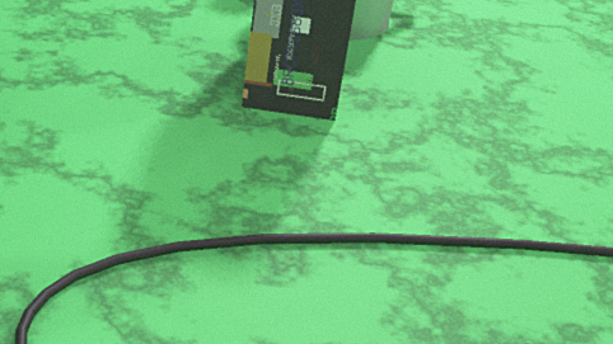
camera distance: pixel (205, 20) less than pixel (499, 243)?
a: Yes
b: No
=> b
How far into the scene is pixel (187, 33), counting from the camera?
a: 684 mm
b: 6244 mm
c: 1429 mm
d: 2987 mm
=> a
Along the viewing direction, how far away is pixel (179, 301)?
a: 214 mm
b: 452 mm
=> b
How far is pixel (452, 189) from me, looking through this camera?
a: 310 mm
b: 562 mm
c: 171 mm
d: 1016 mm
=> b
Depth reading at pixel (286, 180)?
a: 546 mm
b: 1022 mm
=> a
